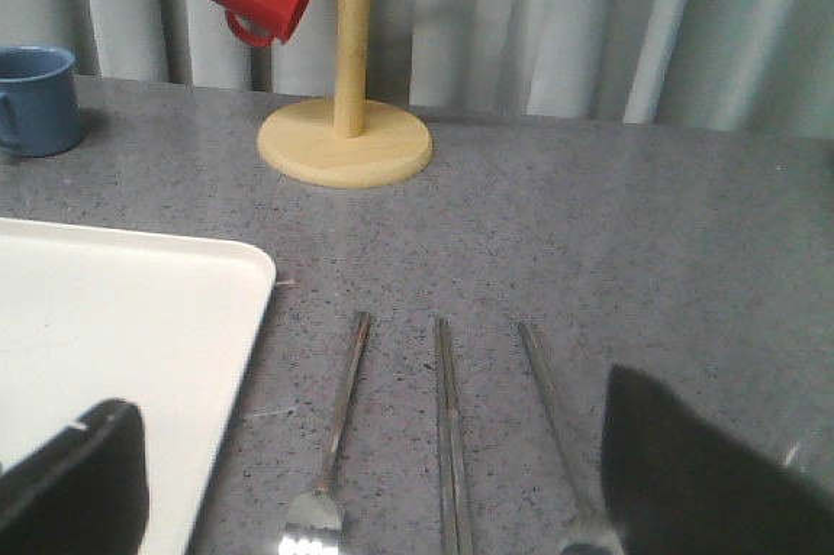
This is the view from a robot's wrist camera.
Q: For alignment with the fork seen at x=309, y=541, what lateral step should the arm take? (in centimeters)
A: Looks like 2.8 cm left.
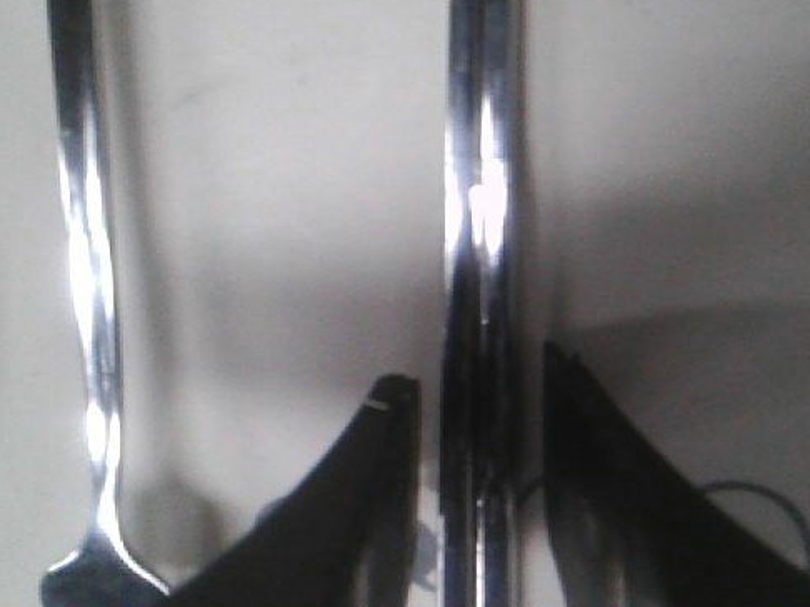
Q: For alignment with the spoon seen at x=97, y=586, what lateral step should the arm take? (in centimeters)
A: Looks like 6.1 cm left.
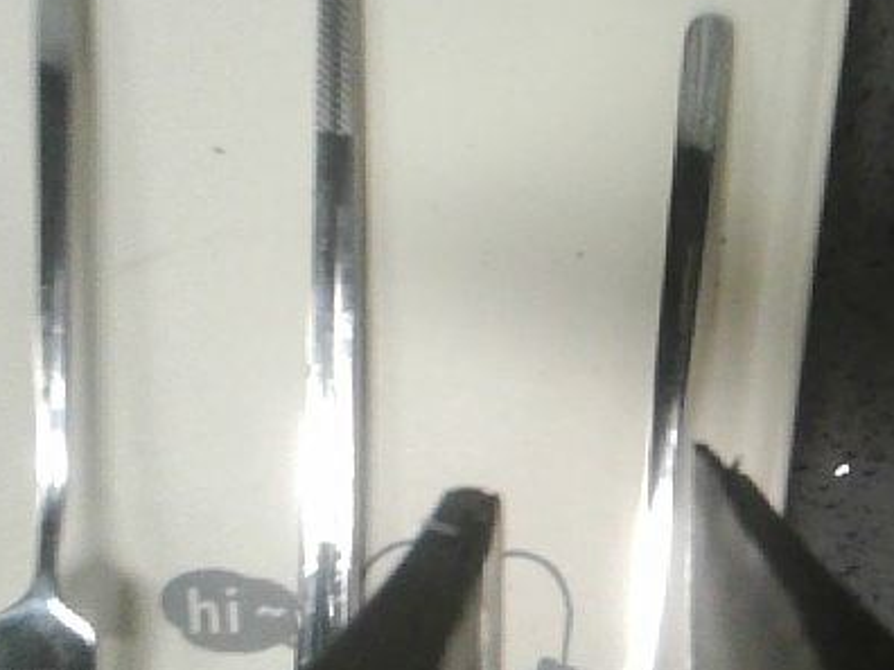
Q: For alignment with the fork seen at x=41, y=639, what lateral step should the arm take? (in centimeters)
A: Looks like 11.3 cm left.
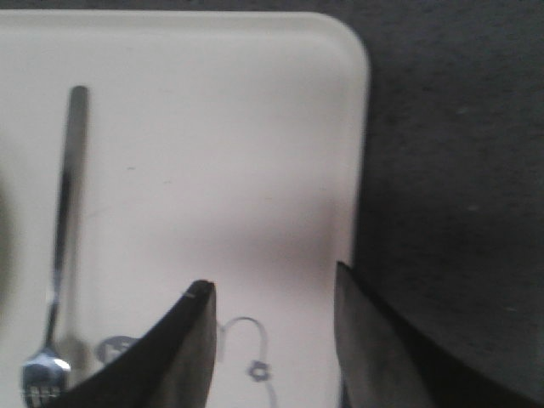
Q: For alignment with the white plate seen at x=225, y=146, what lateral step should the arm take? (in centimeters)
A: Looks like 2.7 cm left.
